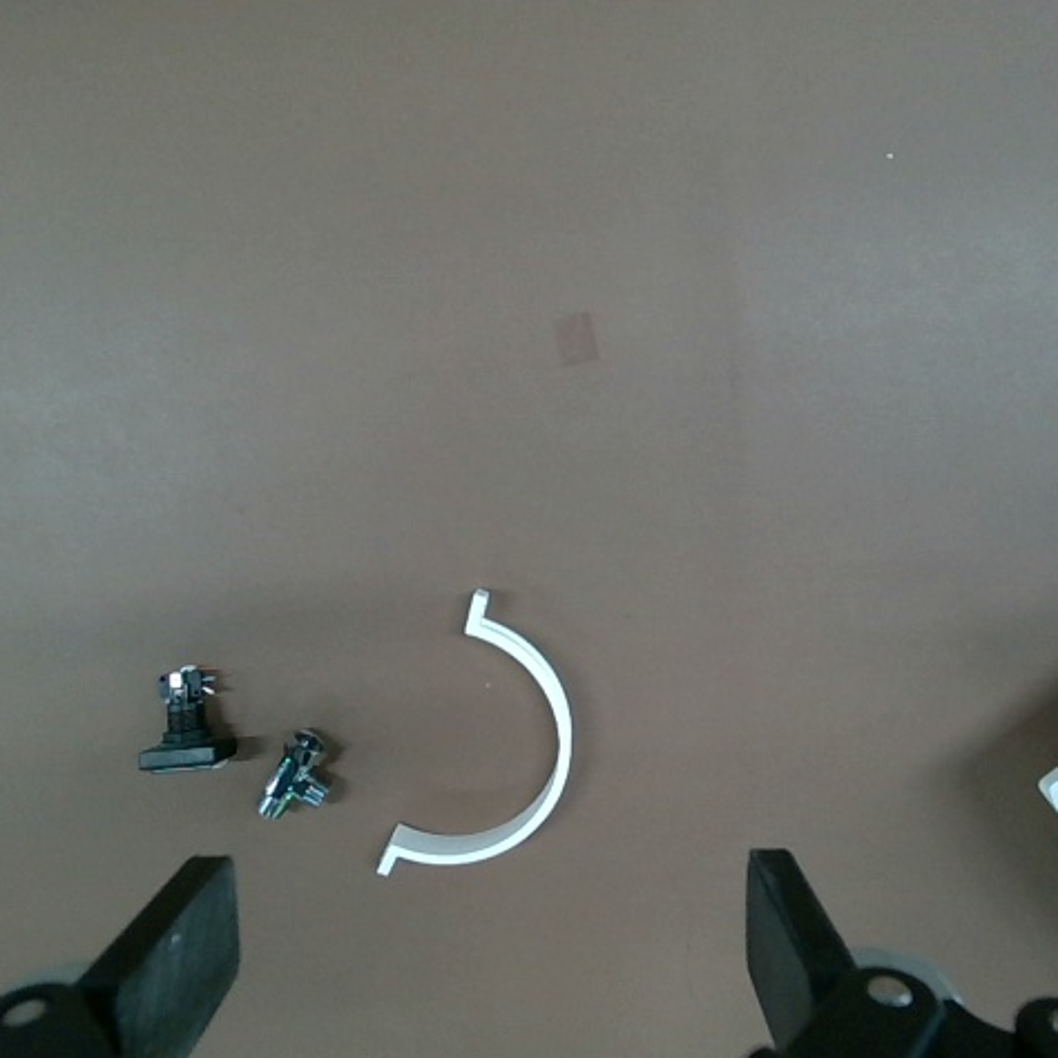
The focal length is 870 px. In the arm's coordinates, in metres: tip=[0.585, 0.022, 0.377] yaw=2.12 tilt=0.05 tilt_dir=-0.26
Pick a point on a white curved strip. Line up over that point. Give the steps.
White curved strip: at (447, 849)
Where the gripper would land: (560, 566)
Offset right in the picture ≈ -0.076 m
Offset up in the picture ≈ -0.183 m
Picture right, in the arm's axes = (cos(yaw), sin(yaw)) = (cos(2.12), sin(2.12)) = (-0.522, 0.853)
Picture up, in the arm's axes = (-sin(yaw), cos(yaw)) = (-0.853, -0.522)
Move = offset right × picture right + offset up × picture up = -0.076 × (-0.522, 0.853) + (-0.183) × (-0.853, -0.522) = (0.196, 0.031) m
Target = tip + move = (0.585, 0.022) + (0.196, 0.031) = (0.781, 0.053) m
Distance to move = √(0.196² + 0.031²) = 0.198 m
Lined up to begin with (within 0.02 m)? 0.198 ≥ 0.02, so no
